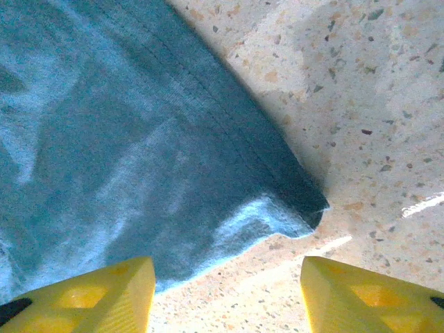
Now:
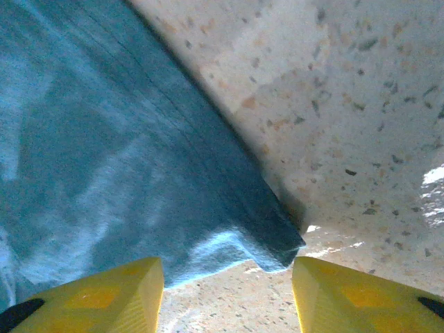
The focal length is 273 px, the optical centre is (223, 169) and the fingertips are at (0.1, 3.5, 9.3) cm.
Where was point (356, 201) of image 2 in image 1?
[373, 159]
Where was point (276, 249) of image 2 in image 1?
[303, 211]
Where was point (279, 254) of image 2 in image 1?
[307, 216]
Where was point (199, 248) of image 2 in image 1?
[224, 227]
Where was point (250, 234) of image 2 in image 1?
[278, 199]
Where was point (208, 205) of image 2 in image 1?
[235, 178]
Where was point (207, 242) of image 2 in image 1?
[233, 218]
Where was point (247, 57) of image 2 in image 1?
[269, 36]
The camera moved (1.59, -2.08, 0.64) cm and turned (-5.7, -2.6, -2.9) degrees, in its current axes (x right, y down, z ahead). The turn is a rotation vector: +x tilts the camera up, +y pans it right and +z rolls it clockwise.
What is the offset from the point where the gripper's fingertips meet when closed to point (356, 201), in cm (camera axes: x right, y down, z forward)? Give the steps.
Same point in image 1: (373, 159)
Lens distortion: small
Without the rotation = (373, 159) rotated by (5.7, 2.6, 2.9) degrees = (392, 139)
Shift in y = 139 - 201 = -62 px
Pixels from centre = 139 - 169 = -30 px
Depth = (focal length * move down - pixels from centre * move ahead) / shift = (273 * (-2.08) - (-30) * 0.64) / (-62) = (-567.84 - (-19.2)) / (-62) = -548.64 / (-62) = 8.8 cm
Right of the camera = (x - centre x) * depth / focal length = (356 - 223) * 8.8 / 273 = 4.3 cm
Down from the camera = (y - centre y) * depth / focal length = (201 - 169) * 8.8 / 273 = 1.0 cm
From the fingertips = (right, down, depth) - fingertips = (4.3, 1.0, 8.8) - (0.1, 3.5, 9.3) = (4.2, -2.5, -0.5) cm
Between the fingers? no
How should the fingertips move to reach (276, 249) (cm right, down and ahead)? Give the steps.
Same point in image 1: (303, 211)
Lens distortion: small
Without the rotation = (303, 211) rotated by (5.7, 2.6, 2.9) degrees = (314, 188)
Shift in y = 188 - 249 = -61 px
Pixels from centre = 188 - 169 = 19 px
Depth = (focal length * move down - pixels from centre * move ahead) / shift = (273 * (-2.08) - 19 * 0.64) / (-61) = (-567.84 - 12.16) / (-61) = -580 / (-61) = 9.5 cm
Right of the camera = (x - centre x) * depth / focal length = (276 - 223) * 9.5 / 273 = 1.8 cm
Down from the camera = (y - centre y) * depth / focal length = (249 - 169) * 9.5 / 273 = 2.8 cm
From the fingertips = (right, down, depth) - fingertips = (1.8, 2.8, 9.5) - (0.1, 3.5, 9.3) = (1.7, -0.7, 0.2) cm
Between the fingers? yes
